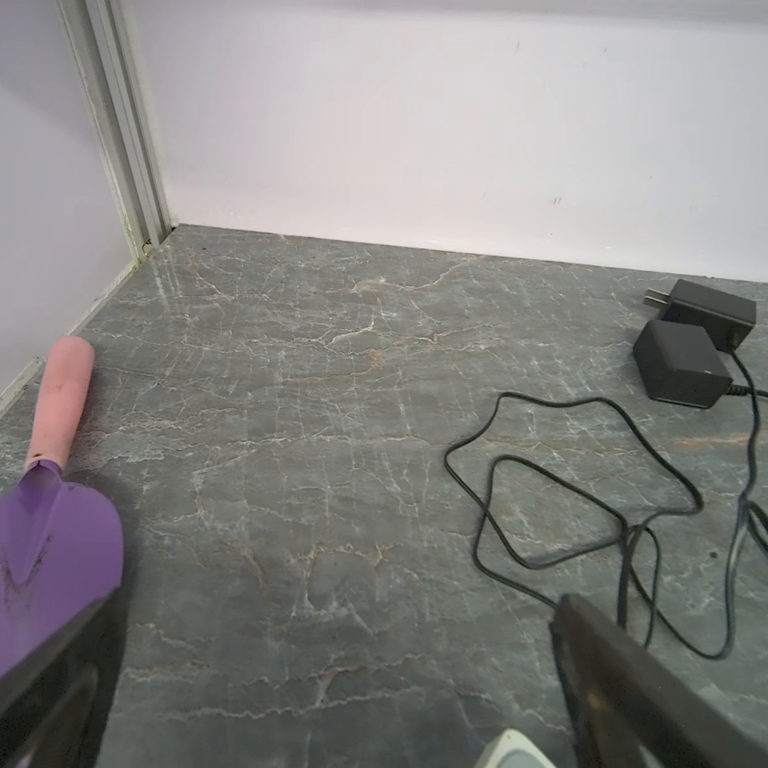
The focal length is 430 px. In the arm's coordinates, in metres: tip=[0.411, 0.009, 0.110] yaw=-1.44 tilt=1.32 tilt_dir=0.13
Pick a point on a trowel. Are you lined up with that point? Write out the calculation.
Trowel: pixel (25, 573)
Spot straight below the gripper: (321, 743)
Error right in the image ≈ -0.120 m
Error up in the image ≈ 0.047 m
Image right, in the arm's axes = (cos(yaw), sin(yaw)) = (cos(-1.44), sin(-1.44)) = (0.130, -0.991)
Image up, in the arm's axes = (-sin(yaw), cos(yaw)) = (0.991, 0.130)
Move = error right * image right + error up * image up = -0.120 * (0.130, -0.991) + 0.047 * (0.991, 0.130) = (0.031, 0.125) m
New position = tip + move = (0.411, 0.009) + (0.031, 0.125) = (0.442, 0.134) m
Length of the move = sqrt(0.031^2 + 0.125^2) = 0.129 m
Lined up (within 0.02 m)? 0.129 >= 0.02, so no
